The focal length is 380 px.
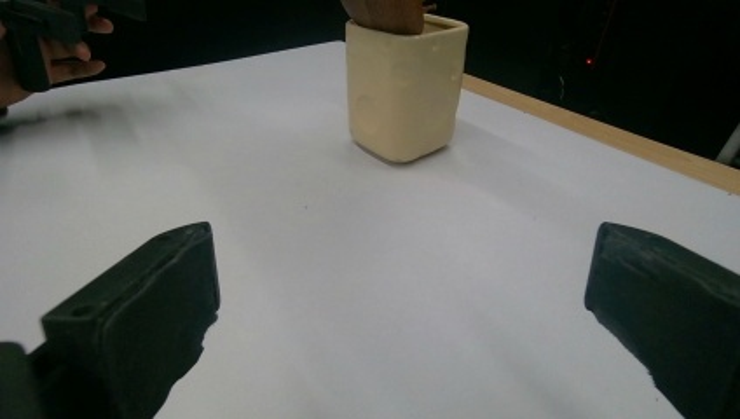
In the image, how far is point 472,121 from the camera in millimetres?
424

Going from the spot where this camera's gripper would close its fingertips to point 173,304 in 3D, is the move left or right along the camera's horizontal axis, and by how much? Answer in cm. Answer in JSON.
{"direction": "left", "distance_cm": 4.5}

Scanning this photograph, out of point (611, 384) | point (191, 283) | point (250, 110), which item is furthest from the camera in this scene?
point (250, 110)

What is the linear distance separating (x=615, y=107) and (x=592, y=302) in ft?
6.24

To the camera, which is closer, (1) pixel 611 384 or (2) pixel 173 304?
(2) pixel 173 304

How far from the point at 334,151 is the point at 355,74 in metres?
0.08

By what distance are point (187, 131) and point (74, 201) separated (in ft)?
0.43

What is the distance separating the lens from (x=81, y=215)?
28.8cm

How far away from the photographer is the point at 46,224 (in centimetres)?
27.9

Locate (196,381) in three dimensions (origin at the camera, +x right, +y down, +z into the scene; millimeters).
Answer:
(-85, 85, 185)

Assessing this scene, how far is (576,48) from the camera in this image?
181.1 cm

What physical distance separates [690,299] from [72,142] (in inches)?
18.95

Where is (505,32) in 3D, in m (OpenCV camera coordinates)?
(0.548, -0.714, 1.523)

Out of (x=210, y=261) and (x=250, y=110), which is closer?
(x=210, y=261)

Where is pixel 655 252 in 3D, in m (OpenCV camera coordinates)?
(0.055, 0.008, 0.072)

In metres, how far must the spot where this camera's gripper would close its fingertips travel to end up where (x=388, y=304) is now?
0.12

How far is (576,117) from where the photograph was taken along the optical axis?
0.48m

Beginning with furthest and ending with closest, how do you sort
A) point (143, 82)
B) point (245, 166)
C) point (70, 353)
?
1. point (143, 82)
2. point (245, 166)
3. point (70, 353)

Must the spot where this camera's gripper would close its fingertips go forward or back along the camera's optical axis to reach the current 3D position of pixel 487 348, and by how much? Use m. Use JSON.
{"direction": "forward", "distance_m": 0.086}

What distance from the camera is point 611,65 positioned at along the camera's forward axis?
5.548 feet

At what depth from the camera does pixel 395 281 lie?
236 mm

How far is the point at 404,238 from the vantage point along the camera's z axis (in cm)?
26.8

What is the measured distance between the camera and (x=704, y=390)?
0.06m

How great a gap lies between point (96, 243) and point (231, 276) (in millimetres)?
107

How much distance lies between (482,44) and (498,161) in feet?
4.74

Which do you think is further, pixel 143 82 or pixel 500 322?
pixel 143 82

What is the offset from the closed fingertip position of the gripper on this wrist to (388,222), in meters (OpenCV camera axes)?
(0.005, 0.003, 0.169)
